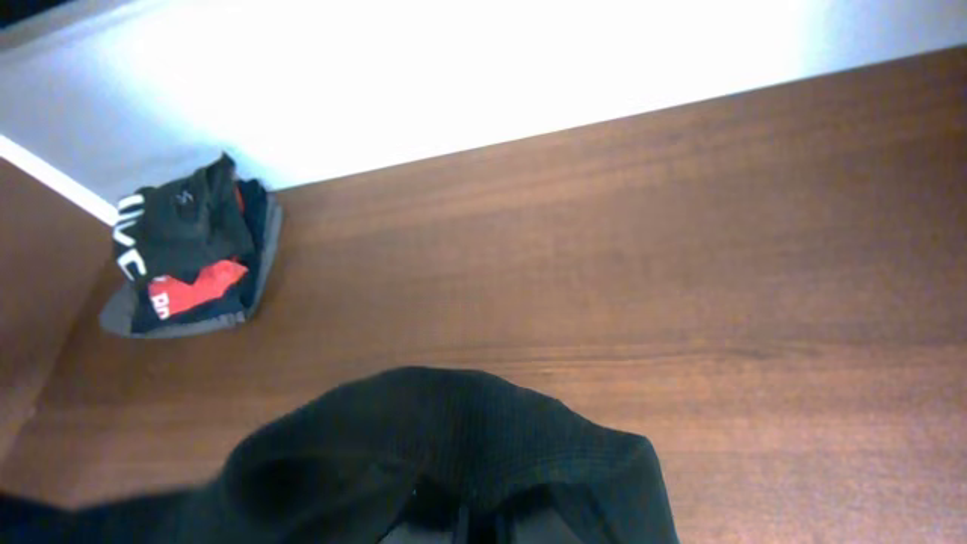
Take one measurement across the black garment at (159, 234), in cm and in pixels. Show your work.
Real span ≈ 20.5 cm
Edges: (115, 252), (237, 203)
Span in the image = √((237 − 115)² + (252 − 203)²) = 131 px
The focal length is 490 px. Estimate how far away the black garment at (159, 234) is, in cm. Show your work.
Distance = focal length × real span ÷ span in the image = 490 × 20.5 ÷ 131 = 76.7 cm
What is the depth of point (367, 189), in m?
0.88
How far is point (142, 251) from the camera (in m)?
0.78
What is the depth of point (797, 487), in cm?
46.5
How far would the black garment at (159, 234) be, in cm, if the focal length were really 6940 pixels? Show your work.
Distance = focal length × real span ÷ span in the image = 6940 × 20.5 ÷ 131 = 1086.0 cm
